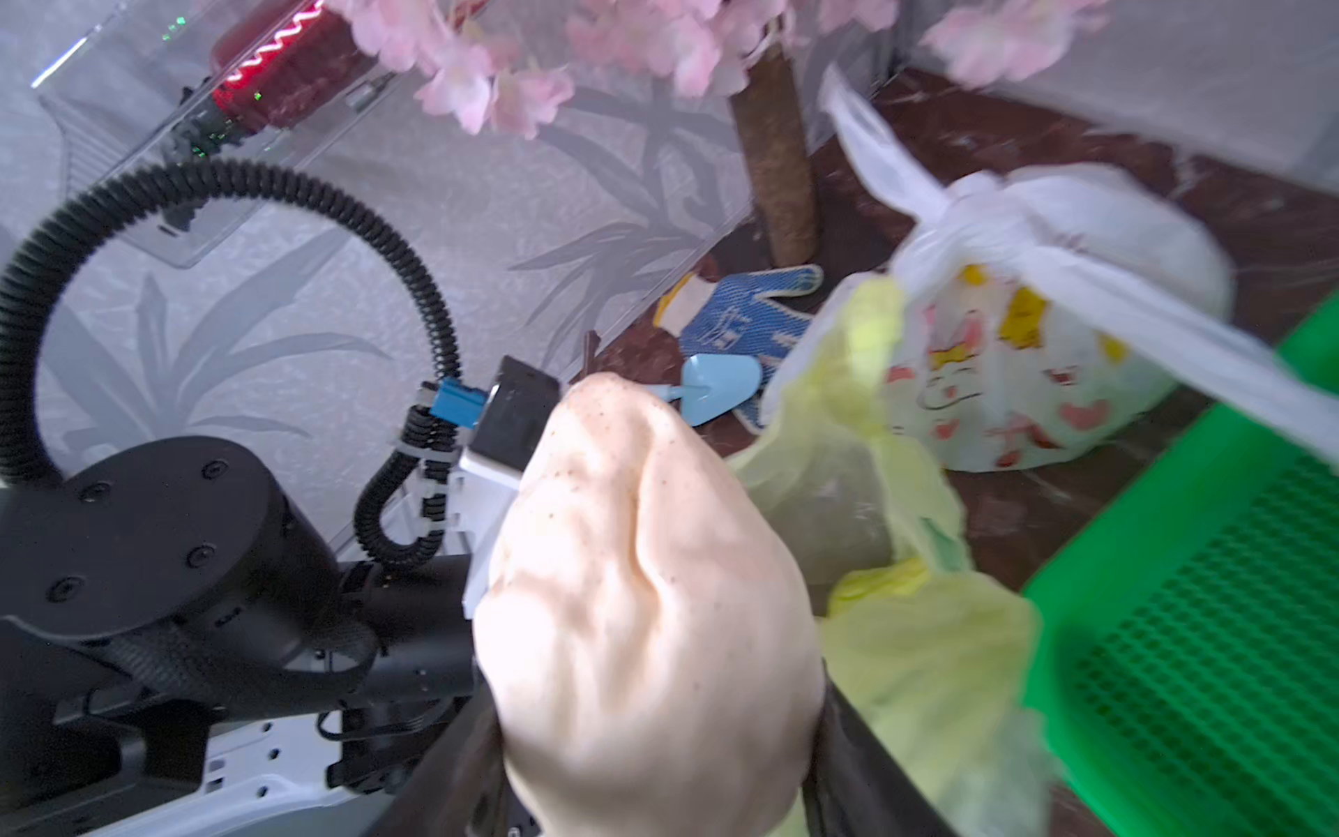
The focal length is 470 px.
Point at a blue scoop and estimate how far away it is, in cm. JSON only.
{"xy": [716, 385], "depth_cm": 46.9}
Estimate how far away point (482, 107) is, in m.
0.21
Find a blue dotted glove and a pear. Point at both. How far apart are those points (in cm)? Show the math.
Blue dotted glove: pixel (740, 319), depth ≈ 49.4 cm
Pear: pixel (646, 580), depth ≈ 7.9 cm
Offset across the image ≈ 15.5 cm
Depth offset = 49.4 - 7.9 = 41.5 cm
Distance = sqrt(offset across the image^2 + depth offset^2) = sqrt(15.5^2 + 41.5^2) = 44.3 cm
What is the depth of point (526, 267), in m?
0.53
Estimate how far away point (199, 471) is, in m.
0.14
